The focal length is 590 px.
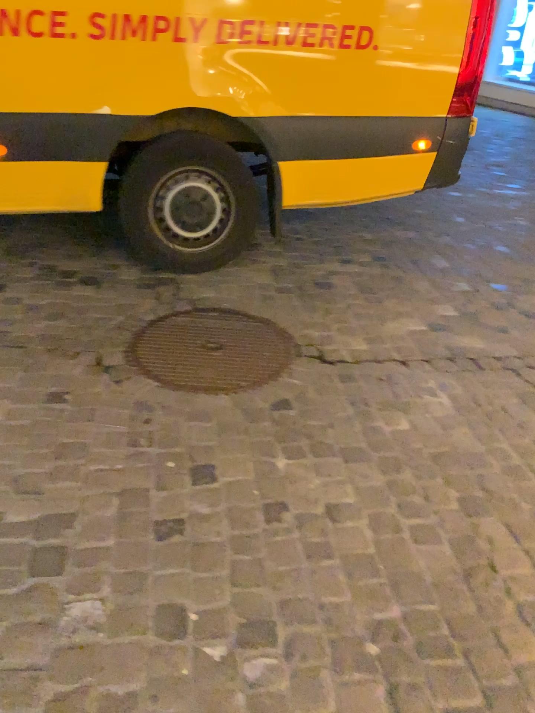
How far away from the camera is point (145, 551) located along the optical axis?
155 centimetres

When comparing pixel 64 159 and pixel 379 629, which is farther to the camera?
pixel 64 159

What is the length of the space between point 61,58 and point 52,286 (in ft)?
3.38

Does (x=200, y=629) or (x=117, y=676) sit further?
(x=200, y=629)

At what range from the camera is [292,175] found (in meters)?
3.10

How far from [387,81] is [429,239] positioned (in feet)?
3.90

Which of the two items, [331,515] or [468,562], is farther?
[331,515]

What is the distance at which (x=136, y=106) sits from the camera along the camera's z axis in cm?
263

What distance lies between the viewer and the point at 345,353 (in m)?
2.56

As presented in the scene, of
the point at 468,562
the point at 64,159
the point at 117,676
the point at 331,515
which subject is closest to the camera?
the point at 117,676

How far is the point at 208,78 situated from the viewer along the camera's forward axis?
8.69ft

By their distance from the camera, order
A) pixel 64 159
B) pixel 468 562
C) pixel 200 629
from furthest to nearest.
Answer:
pixel 64 159
pixel 468 562
pixel 200 629

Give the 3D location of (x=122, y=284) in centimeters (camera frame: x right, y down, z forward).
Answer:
(-73, -33, 301)

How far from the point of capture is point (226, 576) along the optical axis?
1.50 metres

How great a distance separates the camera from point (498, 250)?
12.3ft

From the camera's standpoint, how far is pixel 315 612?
1.42 meters

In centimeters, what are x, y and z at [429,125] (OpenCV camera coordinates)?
(85, -117, 308)

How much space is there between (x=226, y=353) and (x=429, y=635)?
141 centimetres

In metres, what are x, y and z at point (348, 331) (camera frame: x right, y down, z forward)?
(0.38, -0.08, 2.73)

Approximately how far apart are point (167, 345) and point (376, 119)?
1568mm

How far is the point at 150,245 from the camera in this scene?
3211 mm

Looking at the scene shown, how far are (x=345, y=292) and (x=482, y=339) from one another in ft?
2.37

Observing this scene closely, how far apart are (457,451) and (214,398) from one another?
0.88 m
